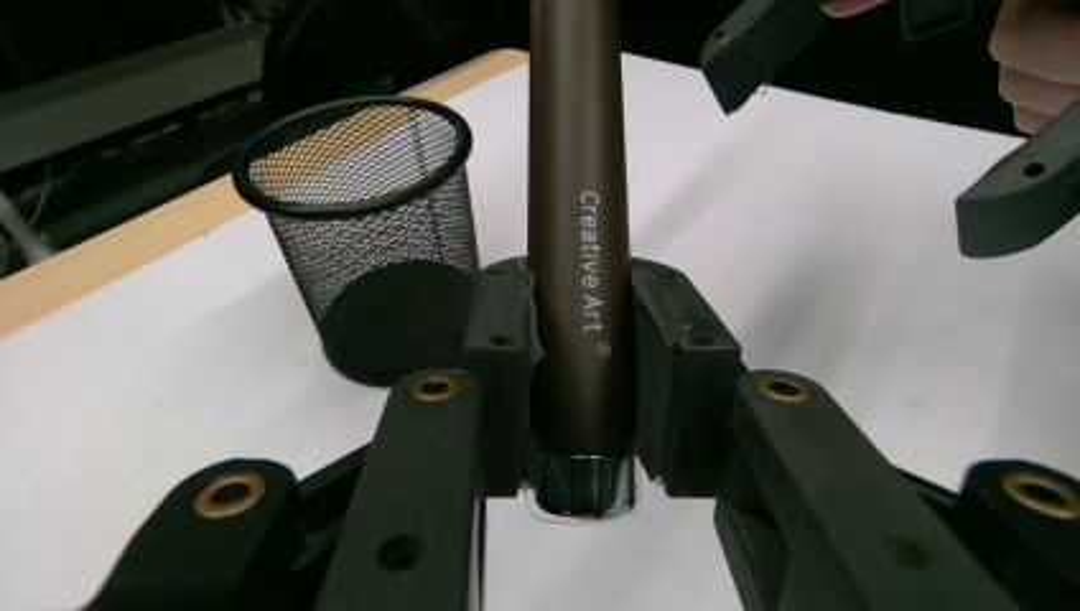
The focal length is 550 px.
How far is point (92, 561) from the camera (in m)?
0.20
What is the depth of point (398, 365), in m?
0.25
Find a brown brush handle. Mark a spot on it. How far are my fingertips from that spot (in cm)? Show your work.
Where the fingertips would meet: pixel (589, 315), depth ≈ 11.2 cm
Brown brush handle: pixel (576, 230), depth ≈ 9.0 cm
Forward = object depth - fingertip depth = 9.0 - 11.2 = -2.2 cm
Right of the fingertips ≈ -0.4 cm
Down from the fingertips ≈ -1.4 cm
Straight-line distance = sqrt(forward^2 + right^2 + down^2) = sqrt((-2.2)^2 + (-0.4)^2 + (-1.4)^2) = 2.6 cm
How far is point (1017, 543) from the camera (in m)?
0.05
